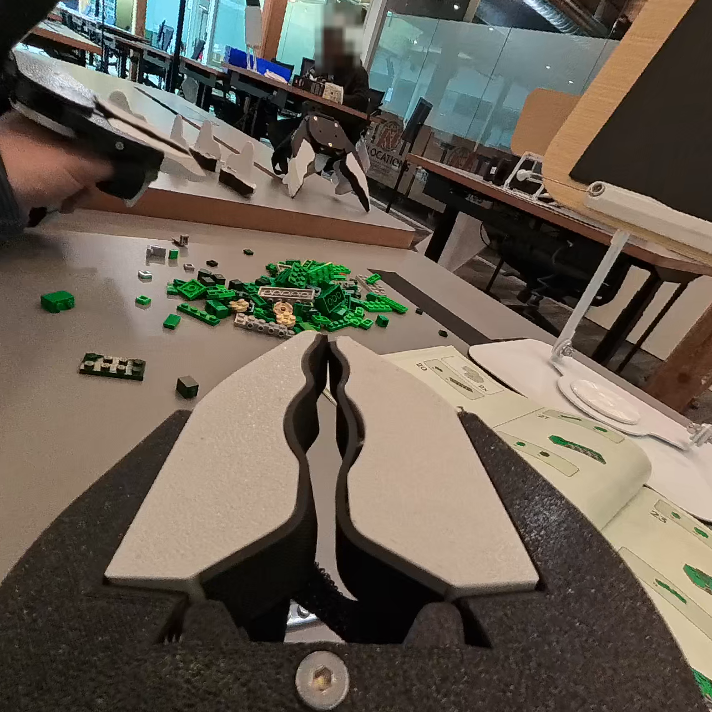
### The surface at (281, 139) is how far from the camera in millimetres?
3612 mm

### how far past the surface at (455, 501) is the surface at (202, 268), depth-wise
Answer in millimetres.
330 mm

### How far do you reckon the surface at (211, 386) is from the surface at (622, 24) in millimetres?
4646 mm

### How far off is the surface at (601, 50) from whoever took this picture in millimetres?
3706 mm

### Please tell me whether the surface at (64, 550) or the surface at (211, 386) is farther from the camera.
the surface at (211, 386)

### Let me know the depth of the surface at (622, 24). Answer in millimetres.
3596 mm

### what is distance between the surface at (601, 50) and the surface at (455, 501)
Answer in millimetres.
4727 mm

